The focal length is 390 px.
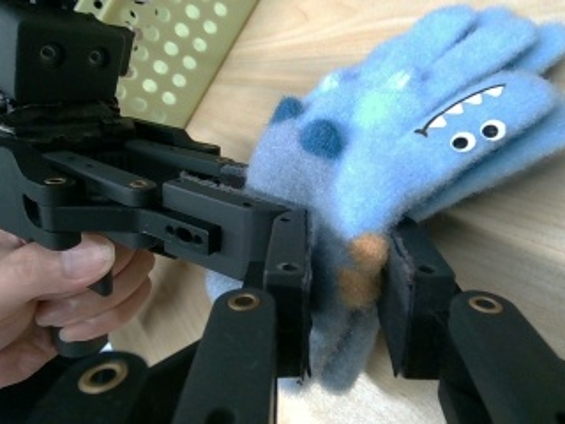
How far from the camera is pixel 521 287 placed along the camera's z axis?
0.321ft

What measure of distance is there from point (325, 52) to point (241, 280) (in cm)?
14.3

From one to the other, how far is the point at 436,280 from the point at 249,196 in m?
0.06

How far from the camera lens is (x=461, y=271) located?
4.36 inches

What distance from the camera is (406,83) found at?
0.10m

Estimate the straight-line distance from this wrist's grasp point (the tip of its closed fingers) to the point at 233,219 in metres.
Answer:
0.03

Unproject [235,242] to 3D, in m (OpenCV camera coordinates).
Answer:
(-0.014, 0.009, 0.115)

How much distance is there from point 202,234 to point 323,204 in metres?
0.04

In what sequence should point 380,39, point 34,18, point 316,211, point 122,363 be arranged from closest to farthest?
point 122,363, point 316,211, point 34,18, point 380,39

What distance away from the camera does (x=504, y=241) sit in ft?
0.34

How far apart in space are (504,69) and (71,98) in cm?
16.5

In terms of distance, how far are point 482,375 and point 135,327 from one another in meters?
0.23

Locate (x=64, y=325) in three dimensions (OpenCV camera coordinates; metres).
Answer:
(-0.099, 0.052, 0.179)

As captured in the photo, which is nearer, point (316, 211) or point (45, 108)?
point (316, 211)

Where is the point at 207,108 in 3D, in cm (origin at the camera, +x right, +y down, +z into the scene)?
(-5.5, -7.6, 28.7)

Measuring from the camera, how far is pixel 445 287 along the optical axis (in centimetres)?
6.7

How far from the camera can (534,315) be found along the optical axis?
0.306 ft

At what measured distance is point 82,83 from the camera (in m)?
0.17

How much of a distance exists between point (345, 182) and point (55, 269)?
0.11 m

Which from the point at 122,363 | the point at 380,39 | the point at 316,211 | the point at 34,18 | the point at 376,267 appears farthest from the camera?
the point at 380,39

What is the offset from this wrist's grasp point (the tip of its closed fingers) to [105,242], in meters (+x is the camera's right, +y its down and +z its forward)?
(-0.077, 0.004, 0.025)

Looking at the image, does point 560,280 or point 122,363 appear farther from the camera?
point 560,280

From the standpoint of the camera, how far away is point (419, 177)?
0.278 feet

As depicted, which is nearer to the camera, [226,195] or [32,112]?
[226,195]

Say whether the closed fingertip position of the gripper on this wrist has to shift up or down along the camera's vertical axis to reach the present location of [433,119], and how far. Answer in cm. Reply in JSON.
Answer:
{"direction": "up", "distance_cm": 2.8}

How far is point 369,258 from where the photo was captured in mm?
84

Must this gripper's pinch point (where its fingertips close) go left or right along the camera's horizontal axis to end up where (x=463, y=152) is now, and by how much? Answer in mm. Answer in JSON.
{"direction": "right", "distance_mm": 25}
